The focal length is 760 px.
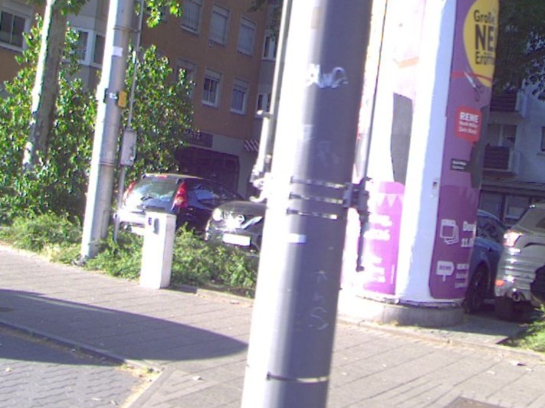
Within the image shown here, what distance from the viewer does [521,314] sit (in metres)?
10.3

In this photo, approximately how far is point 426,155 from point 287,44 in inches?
179

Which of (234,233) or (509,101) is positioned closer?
(234,233)

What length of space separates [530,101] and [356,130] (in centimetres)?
3624

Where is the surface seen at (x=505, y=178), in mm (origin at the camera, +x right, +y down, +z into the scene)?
(11816, -1222, 37889)

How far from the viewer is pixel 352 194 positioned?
3751 mm

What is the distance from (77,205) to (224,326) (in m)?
7.99

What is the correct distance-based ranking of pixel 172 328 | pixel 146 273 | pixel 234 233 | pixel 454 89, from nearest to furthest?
pixel 172 328 → pixel 454 89 → pixel 146 273 → pixel 234 233

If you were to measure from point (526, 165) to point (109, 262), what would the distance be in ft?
102

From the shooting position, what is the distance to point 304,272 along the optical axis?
3.65 meters

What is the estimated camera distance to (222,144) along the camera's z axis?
116 feet

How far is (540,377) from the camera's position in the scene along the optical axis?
21.9ft

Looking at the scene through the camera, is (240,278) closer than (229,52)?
Yes

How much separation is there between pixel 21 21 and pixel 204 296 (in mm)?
19544

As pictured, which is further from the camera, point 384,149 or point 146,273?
point 146,273

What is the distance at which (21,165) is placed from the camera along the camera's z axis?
583 inches

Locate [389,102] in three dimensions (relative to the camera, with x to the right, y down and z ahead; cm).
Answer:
(128, -106, 814)

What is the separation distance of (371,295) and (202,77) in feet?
87.2

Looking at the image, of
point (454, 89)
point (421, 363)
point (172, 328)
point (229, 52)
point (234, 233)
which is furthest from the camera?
point (229, 52)

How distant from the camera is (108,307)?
793cm

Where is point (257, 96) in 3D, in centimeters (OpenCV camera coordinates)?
(-69, -510, 3729)

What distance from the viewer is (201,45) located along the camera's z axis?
110 feet

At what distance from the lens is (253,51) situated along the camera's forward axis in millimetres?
36714
